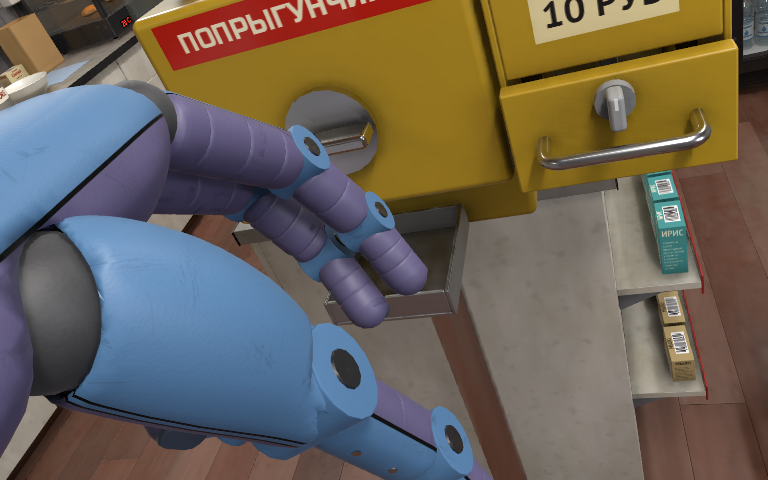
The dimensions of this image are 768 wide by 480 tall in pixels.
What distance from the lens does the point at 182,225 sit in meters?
2.89

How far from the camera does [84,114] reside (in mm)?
104

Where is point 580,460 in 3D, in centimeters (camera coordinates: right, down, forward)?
(40.3, 45.2, 128.3)

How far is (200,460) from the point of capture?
184.4 cm

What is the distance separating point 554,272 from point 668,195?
25.4 cm

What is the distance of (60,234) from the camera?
8.7cm

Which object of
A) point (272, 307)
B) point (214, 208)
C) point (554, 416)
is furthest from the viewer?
point (554, 416)

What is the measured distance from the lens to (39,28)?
268.2 centimetres

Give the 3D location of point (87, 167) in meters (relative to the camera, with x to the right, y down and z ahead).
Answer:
(-0.045, -0.011, 0.096)

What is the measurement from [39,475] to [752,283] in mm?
2230

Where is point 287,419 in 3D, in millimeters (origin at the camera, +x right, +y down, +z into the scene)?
(-17, 31, 109)

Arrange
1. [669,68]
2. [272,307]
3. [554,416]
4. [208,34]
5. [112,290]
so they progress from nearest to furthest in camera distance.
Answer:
[112,290] < [272,307] < [669,68] < [208,34] < [554,416]

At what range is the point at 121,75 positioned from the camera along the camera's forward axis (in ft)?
8.68

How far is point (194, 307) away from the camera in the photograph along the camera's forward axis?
0.09 m

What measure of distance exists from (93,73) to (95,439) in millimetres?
1397

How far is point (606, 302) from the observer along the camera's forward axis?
3.289ft

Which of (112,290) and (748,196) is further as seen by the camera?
(748,196)

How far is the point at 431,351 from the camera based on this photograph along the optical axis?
3.800ft

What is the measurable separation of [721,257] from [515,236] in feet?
3.81

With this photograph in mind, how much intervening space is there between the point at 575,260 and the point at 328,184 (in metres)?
0.84

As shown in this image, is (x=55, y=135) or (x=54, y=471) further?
(x=54, y=471)

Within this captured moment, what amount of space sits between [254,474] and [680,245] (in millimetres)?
1286

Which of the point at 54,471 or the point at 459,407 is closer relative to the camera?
the point at 459,407
